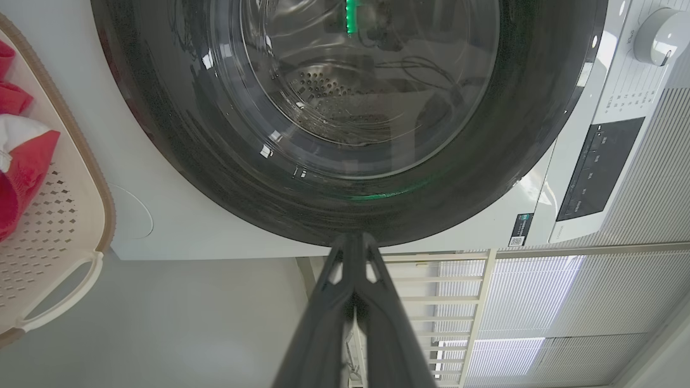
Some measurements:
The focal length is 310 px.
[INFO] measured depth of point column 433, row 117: 0.39 m
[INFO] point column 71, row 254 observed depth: 0.41 m
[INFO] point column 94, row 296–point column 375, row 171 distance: 0.54 m
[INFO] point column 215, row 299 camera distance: 0.94 m
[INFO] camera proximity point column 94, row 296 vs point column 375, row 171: Point column 375, row 171
